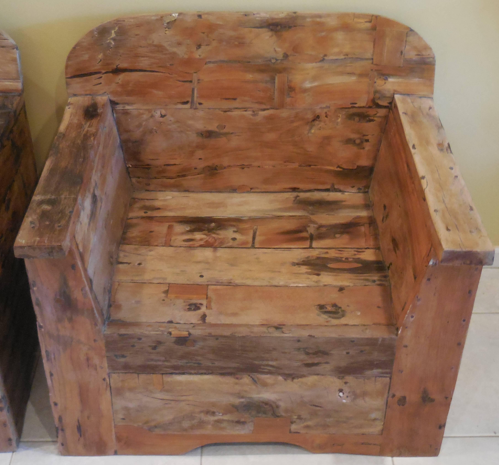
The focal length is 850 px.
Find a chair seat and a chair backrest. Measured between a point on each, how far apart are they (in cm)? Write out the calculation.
Chair seat: pixel (250, 283), depth ≈ 164.3 cm
Chair backrest: pixel (250, 95), depth ≈ 176.2 cm
Offset in the image plane ≈ 38.5 cm
Depth offset = 176.2 - 164.3 = 11.9 cm
Distance = √(offset in the image plane² + depth offset²) = √(38.5² + 11.9²) = 40.3 cm
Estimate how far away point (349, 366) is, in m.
1.60
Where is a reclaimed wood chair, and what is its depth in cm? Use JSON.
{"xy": [253, 240], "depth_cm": 173.5}
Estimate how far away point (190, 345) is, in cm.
157.7
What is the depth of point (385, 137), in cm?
178.2
